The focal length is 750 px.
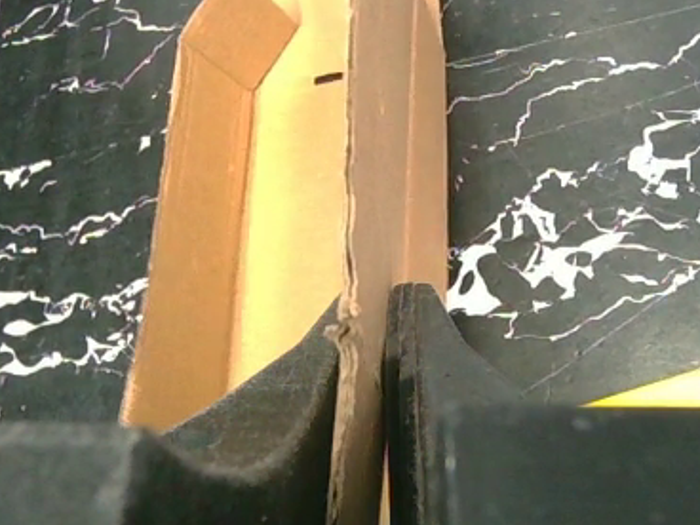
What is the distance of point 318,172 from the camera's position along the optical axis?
307 millimetres

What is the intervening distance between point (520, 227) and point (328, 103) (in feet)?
0.323

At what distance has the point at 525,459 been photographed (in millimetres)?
40

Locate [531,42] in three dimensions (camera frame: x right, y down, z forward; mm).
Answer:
(76, -92, 303)

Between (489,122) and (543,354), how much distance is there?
0.097m

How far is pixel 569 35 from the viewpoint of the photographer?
29.8 cm

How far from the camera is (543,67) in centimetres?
29.8

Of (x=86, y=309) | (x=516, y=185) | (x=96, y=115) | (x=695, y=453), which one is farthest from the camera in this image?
(x=96, y=115)

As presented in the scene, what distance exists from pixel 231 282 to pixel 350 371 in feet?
0.639

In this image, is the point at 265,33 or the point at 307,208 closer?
the point at 307,208

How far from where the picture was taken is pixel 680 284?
0.256m

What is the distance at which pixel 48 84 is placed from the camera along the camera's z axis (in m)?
0.393

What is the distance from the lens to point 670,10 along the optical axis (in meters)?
0.285

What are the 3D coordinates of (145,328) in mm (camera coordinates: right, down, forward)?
(-68, 22, 263)

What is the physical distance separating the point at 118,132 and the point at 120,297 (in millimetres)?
83

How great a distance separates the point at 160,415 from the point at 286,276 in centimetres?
6.8

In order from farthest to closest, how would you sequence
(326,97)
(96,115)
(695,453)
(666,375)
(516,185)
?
(96,115) > (326,97) > (516,185) > (666,375) > (695,453)

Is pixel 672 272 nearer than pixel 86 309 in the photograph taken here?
Yes

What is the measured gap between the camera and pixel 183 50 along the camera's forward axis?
0.986 ft

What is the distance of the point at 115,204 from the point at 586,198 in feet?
0.696

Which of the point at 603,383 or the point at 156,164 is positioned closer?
the point at 603,383

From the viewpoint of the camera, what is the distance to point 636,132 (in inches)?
10.89

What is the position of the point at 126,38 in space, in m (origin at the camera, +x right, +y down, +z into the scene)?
(-0.112, -0.113, 0.384)
